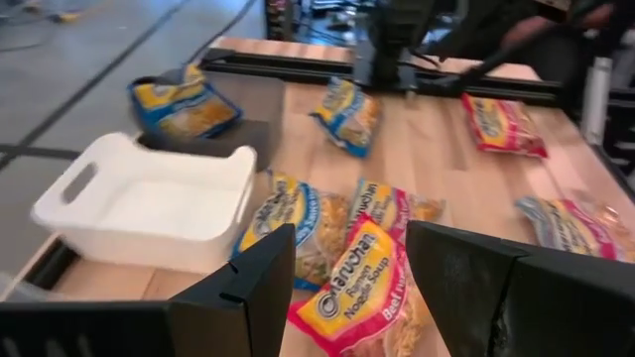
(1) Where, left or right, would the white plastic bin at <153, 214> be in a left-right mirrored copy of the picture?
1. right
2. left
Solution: 1.
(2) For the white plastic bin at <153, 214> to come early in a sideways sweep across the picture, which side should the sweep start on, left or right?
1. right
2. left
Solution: 2.
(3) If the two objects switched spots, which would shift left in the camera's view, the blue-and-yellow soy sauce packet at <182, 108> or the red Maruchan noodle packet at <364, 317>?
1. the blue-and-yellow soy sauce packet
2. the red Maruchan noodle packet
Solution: 2.
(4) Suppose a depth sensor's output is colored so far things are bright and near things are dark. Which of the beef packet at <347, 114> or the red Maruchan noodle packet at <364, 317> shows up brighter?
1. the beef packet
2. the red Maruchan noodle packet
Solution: 1.
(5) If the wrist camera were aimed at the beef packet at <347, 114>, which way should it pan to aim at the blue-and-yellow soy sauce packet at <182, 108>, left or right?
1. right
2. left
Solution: 2.
